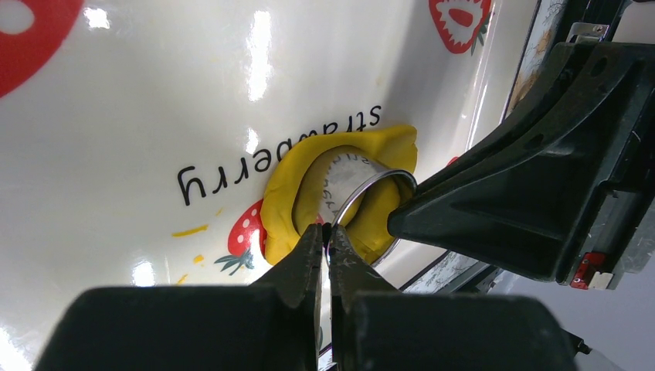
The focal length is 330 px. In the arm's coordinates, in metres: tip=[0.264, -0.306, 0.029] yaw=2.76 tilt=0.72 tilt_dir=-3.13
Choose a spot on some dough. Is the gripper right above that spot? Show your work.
Dough: at (282, 209)
Spot straight below the gripper: (303, 213)
Gap right in the image: about -0.009 m
Gap up in the image: about 0.005 m
Image right, in the arm's axes = (cos(yaw), sin(yaw)) = (cos(2.76), sin(2.76)) = (-0.928, 0.372)
Image up, in the arm's axes = (-sin(yaw), cos(yaw)) = (-0.372, -0.928)
Move = gap right * image right + gap up * image up = -0.009 * (-0.928, 0.372) + 0.005 * (-0.372, -0.928) = (0.006, -0.008) m
Target = tip + move = (0.264, -0.306) + (0.006, -0.008) = (0.270, -0.314) m
Length of the move = sqrt(0.006^2 + (-0.008)^2) = 0.010 m
Lined up (within 0.02 m)? 0.010 < 0.02, so yes
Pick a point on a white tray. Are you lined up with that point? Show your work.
White tray: at (116, 100)
Spot straight below the gripper: (303, 213)
Gap right in the image: about -0.058 m
Gap up in the image: about 0.066 m
Image right, in the arm's axes = (cos(yaw), sin(yaw)) = (cos(2.76), sin(2.76)) = (-0.928, 0.372)
Image up, in the arm's axes = (-sin(yaw), cos(yaw)) = (-0.372, -0.928)
Move = gap right * image right + gap up * image up = -0.058 * (-0.928, 0.372) + 0.066 * (-0.372, -0.928) = (0.029, -0.083) m
Target = tip + move = (0.264, -0.306) + (0.029, -0.083) = (0.293, -0.389) m
Length of the move = sqrt(0.029^2 + (-0.083)^2) = 0.088 m
Lined up (within 0.02 m)? 0.088 >= 0.02, so no
